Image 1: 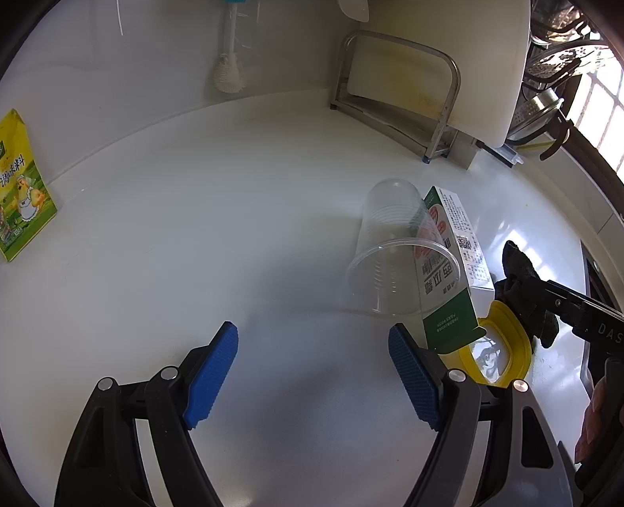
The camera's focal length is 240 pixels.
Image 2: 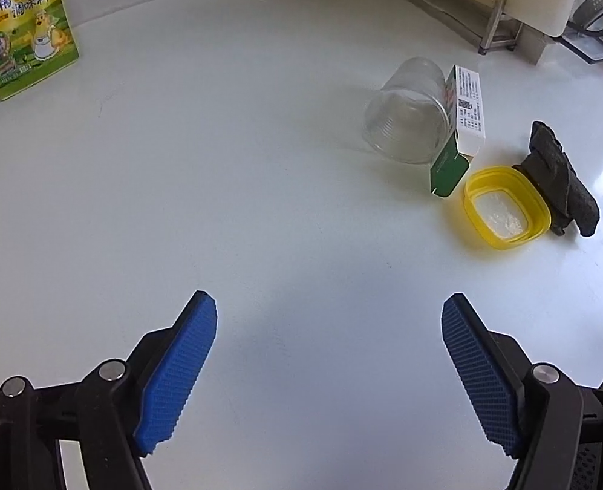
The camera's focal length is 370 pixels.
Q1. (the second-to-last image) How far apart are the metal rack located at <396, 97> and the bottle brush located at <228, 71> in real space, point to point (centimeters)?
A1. 24.7

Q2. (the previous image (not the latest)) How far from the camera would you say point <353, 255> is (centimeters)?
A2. 18.7

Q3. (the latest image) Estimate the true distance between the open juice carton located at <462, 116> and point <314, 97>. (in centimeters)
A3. 14.2

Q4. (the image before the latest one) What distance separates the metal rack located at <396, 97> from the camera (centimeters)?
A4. 29.7

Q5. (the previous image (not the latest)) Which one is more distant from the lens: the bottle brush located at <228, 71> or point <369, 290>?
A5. bottle brush located at <228, 71>

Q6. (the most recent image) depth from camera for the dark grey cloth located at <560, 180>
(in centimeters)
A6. 24.7

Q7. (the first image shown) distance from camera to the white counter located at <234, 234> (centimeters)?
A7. 18.7

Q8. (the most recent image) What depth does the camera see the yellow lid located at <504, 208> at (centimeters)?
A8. 27.4

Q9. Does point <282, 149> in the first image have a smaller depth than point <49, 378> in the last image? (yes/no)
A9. No.

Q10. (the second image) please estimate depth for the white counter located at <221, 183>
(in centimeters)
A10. 27.6

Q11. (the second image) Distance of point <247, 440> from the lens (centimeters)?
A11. 18.9

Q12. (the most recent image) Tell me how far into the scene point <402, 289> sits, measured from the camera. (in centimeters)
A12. 23.8

